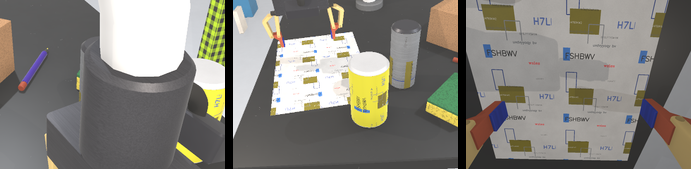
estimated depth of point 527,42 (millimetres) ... 145
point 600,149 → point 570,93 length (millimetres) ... 107
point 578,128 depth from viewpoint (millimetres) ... 191
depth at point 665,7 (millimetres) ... 134
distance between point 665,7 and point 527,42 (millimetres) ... 146
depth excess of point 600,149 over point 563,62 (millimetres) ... 54
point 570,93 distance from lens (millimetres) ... 169
